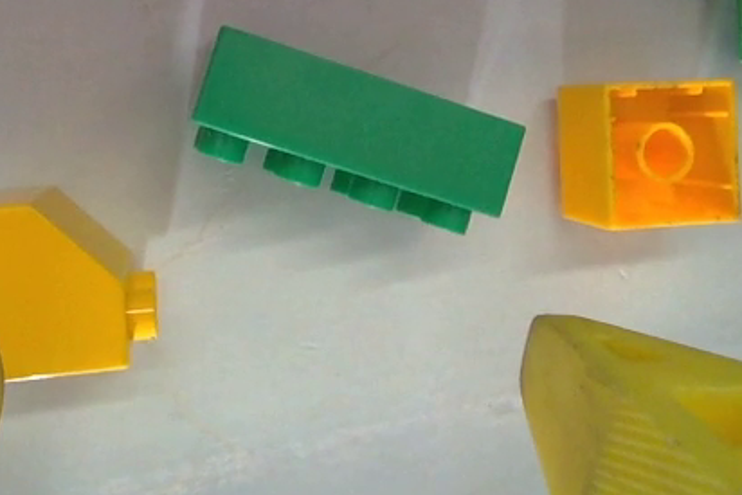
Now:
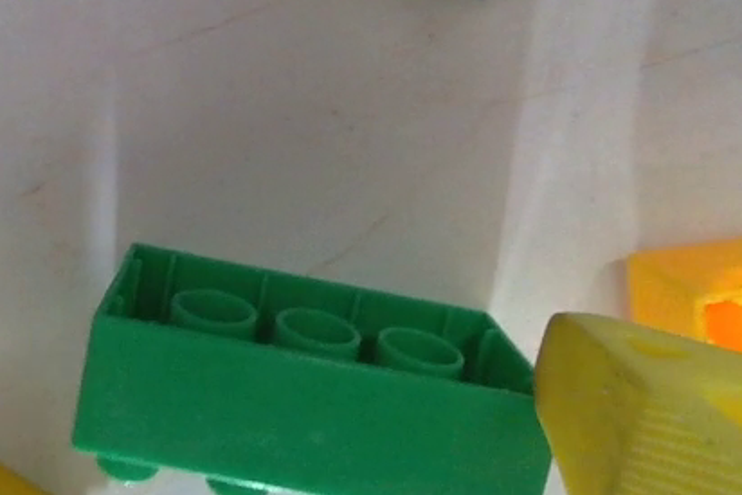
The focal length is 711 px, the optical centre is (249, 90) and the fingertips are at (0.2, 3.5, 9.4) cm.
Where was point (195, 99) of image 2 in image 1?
out of view
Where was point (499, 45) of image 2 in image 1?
out of view
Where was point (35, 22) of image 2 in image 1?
out of view
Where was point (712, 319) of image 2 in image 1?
[613, 101]
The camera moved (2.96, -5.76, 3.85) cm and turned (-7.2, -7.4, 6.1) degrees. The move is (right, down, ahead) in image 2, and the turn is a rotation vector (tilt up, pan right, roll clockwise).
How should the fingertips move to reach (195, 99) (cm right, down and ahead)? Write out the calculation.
Same point in image 1: out of view, so can't triangulate
Depth by eye ≈ 12.0 cm
Right of the camera = (x - centre x) × depth / focal length = (195 - 249) × 12.0 / 711 = -0.9 cm
Down from the camera = (y - centre y) × depth / focal length = (99 - 90) × 12.0 / 711 = 0.2 cm
Offset = (right, down, depth) - fingertips = (-0.9, 0.2, 12.0) - (0.2, 3.5, 9.4) = (-1.1, -3.3, 2.6) cm
Would the fingertips close on that exact spot? no
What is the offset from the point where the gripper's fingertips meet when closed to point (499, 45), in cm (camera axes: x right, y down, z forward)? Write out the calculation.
Same point in image 1: out of view, so can't triangulate
Depth by eye ≈ 11.9 cm
Right of the camera = (x - centre x) × depth / focal length = (499 - 249) × 11.9 / 711 = 4.2 cm
Down from the camera = (y - centre y) × depth / focal length = (45 - 90) × 11.9 / 711 = -0.8 cm
Offset = (right, down, depth) - fingertips = (4.2, -0.8, 11.9) - (0.2, 3.5, 9.4) = (4.0, -4.3, 2.5) cm
Would the fingertips close on that exact spot? no
